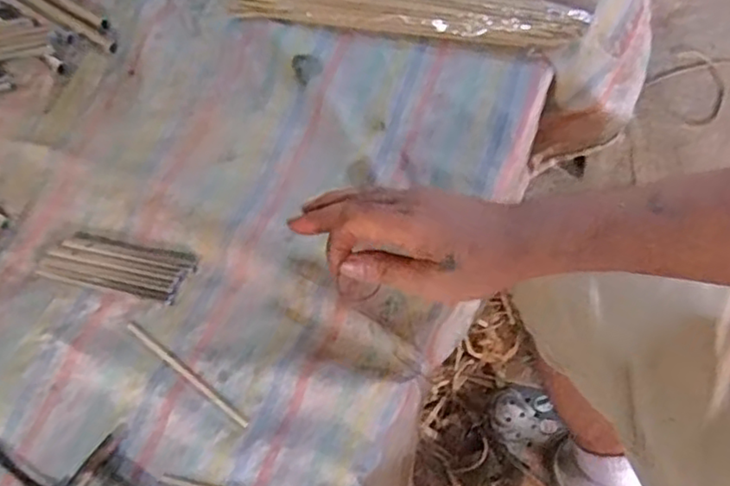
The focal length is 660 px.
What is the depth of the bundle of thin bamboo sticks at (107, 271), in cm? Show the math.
Edges: (45, 252), (185, 279)
Actual span ≈ 11.0 cm
Span in pixels = √((185 − 45)² + (279 − 252)²) = 143 px
Depth = focal length × actual span / span in pixels = 660 × 11.0 / 143 = 50.8 cm
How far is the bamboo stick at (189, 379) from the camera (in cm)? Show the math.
Edges: (128, 321), (248, 426)
Actual span ≈ 11.6 cm
Span in pixels = √((248 − 128)² + (426 − 321)²) = 159 px
Depth = focal length × actual span / span in pixels = 660 × 11.6 / 159 = 48.2 cm
